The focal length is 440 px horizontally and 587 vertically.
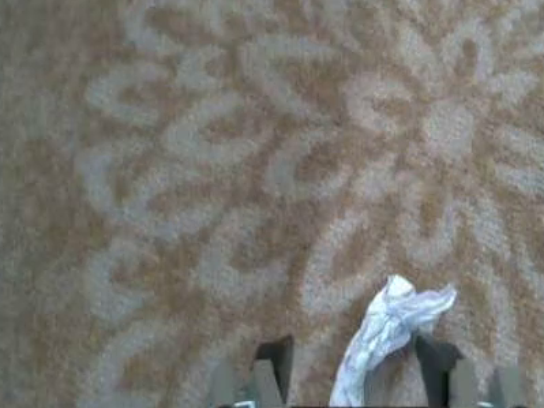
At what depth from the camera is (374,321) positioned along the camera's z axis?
212mm

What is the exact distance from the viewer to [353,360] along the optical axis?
21.0 cm

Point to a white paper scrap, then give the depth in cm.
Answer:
(387, 326), 21.2 cm

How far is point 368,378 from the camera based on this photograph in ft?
0.70

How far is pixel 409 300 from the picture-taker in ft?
0.71
